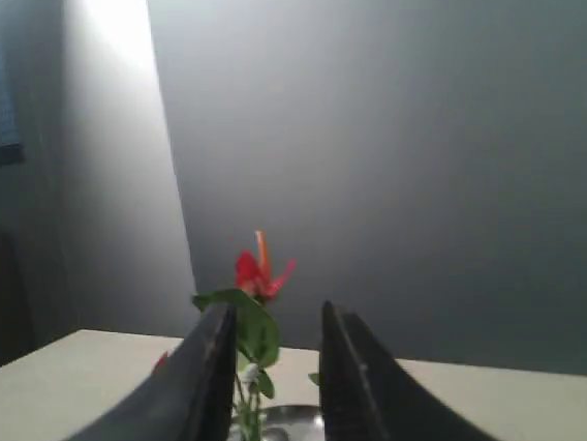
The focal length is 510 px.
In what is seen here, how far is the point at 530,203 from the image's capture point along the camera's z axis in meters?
0.840

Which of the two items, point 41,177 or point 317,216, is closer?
point 317,216

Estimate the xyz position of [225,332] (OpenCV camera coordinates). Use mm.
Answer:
(-13, 22, 101)

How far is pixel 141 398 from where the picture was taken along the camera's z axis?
77mm

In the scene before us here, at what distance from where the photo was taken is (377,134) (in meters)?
0.945

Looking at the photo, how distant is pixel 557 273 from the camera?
2.777 ft

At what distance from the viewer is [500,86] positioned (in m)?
0.828

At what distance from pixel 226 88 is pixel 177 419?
108.0 cm

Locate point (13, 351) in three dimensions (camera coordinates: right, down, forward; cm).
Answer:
(-97.1, 45.3, 178.1)

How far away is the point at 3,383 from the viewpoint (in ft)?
2.899

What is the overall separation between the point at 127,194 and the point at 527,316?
101.8 cm

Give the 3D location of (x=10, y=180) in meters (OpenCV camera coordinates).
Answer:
(-0.930, -0.131, 1.667)

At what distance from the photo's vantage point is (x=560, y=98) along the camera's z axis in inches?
31.10

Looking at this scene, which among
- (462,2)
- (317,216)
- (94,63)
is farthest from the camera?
(94,63)

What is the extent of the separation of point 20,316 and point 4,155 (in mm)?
571

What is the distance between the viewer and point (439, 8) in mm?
853

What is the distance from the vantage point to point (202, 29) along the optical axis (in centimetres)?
109.7

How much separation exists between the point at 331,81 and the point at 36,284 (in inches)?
50.74

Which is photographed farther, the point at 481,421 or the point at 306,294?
the point at 306,294

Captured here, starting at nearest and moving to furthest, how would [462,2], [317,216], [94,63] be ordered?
1. [462,2]
2. [317,216]
3. [94,63]

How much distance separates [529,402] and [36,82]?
59.06 inches

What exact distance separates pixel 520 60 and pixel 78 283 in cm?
137.3

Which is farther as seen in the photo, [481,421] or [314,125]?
[314,125]
